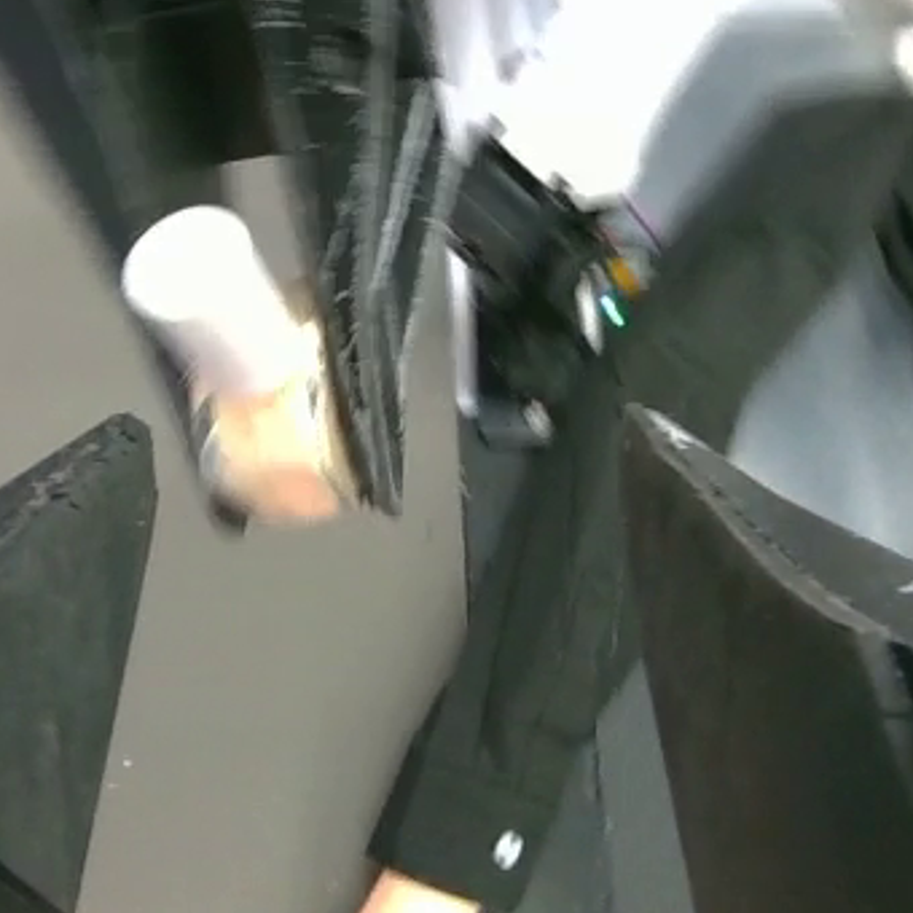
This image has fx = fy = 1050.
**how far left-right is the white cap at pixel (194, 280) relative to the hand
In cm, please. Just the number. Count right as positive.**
-2.7

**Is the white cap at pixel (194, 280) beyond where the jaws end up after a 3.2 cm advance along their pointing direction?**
No.

